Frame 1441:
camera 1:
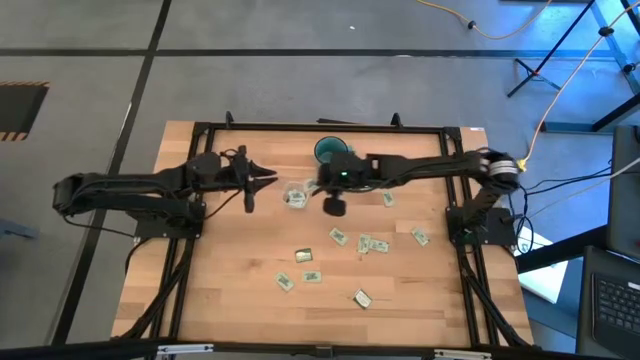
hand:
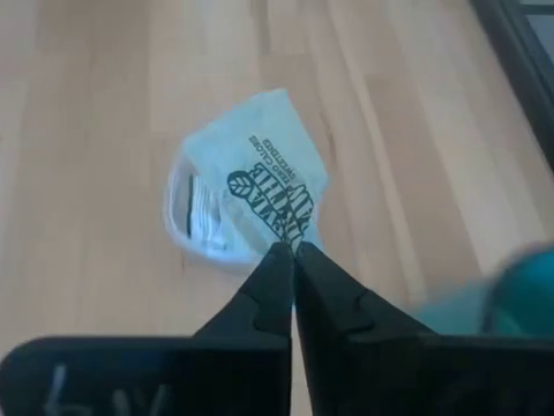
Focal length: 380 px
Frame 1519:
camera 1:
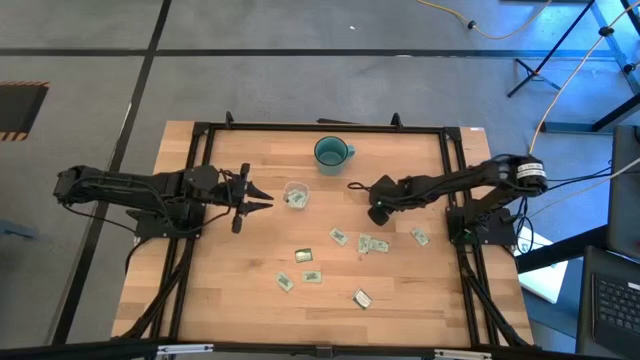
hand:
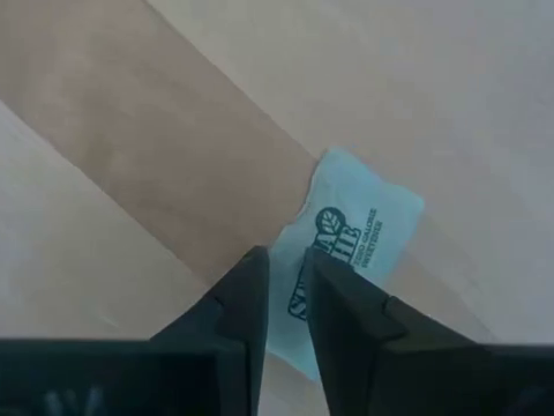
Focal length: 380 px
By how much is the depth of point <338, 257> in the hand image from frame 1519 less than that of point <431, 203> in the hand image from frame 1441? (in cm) 19.3
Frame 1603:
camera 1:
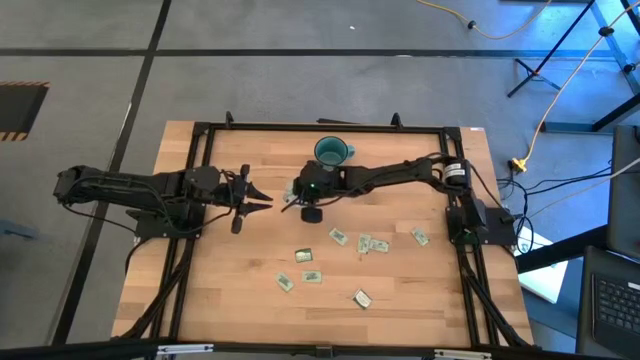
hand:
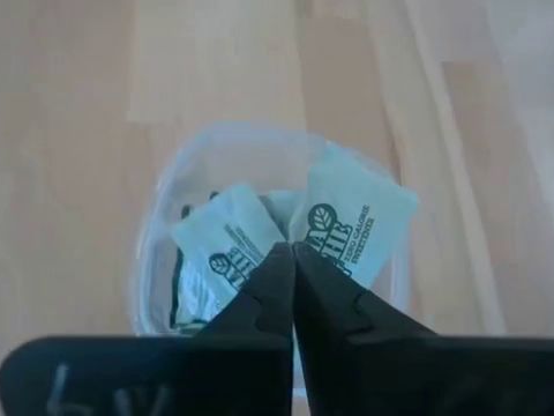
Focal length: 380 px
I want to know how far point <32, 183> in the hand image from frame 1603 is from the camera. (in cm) 15.7
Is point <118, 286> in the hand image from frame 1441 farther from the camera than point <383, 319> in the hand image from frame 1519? yes
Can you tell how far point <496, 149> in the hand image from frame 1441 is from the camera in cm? 33.9
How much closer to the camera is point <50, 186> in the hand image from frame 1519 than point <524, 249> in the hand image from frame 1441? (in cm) 20.6
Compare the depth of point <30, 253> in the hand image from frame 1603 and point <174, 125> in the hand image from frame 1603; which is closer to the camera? point <30, 253> in the hand image from frame 1603
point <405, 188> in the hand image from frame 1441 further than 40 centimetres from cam no
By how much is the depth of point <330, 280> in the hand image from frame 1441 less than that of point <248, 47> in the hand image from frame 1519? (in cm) 2.4
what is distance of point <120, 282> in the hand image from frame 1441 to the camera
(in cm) 23.4
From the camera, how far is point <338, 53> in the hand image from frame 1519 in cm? 11.1
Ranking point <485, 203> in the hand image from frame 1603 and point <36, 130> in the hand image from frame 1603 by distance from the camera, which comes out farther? point <485, 203> in the hand image from frame 1603
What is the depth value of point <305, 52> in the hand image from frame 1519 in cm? 10.9
